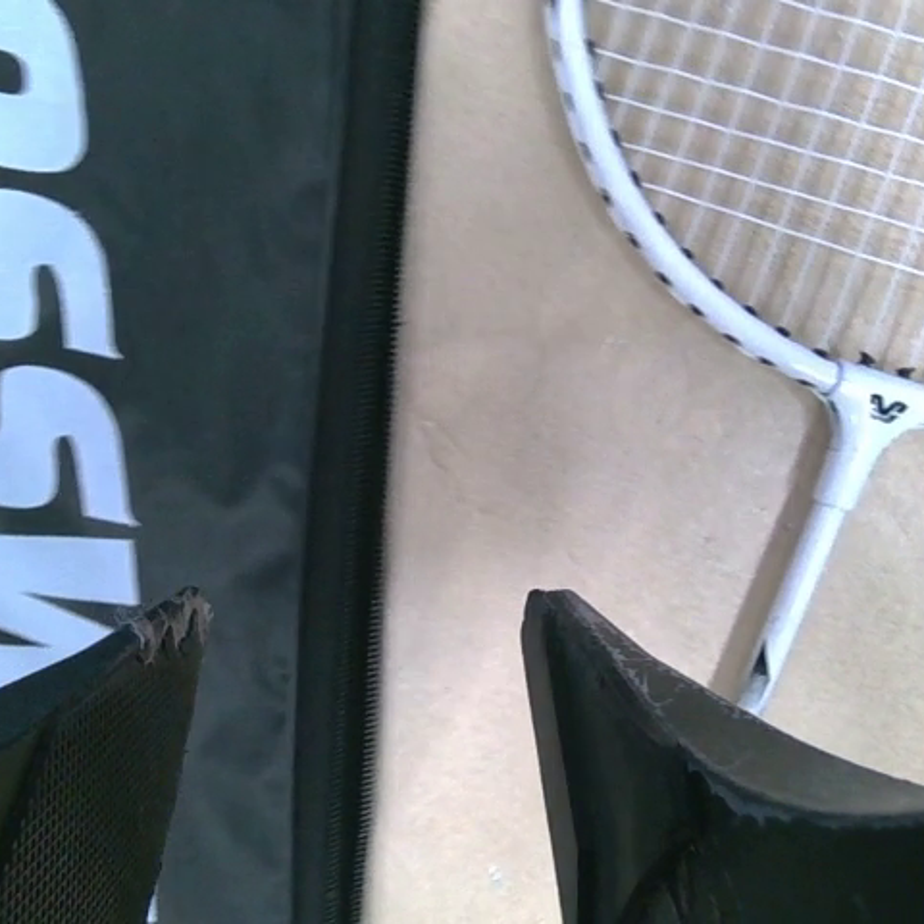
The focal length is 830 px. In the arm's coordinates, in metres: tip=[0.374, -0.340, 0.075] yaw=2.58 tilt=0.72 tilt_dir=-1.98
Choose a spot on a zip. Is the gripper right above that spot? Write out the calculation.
Zip: at (343, 616)
Going straight down, the gripper lands at: (423, 545)
Gap right in the image: about -0.019 m
Gap up in the image: about -0.018 m
Image right, in the arm's axes = (cos(yaw), sin(yaw)) = (cos(2.58), sin(2.58)) = (-0.846, 0.533)
Image up, in the arm's axes = (-sin(yaw), cos(yaw)) = (-0.533, -0.846)
Move = gap right * image right + gap up * image up = -0.019 * (-0.846, 0.533) + (-0.018) * (-0.533, -0.846) = (0.026, 0.005) m
Target = tip + move = (0.374, -0.340) + (0.026, 0.005) = (0.400, -0.335) m
Distance to move = sqrt(0.026^2 + 0.005^2) = 0.026 m
Lined up (within 0.02 m)? 0.026 >= 0.02, so no
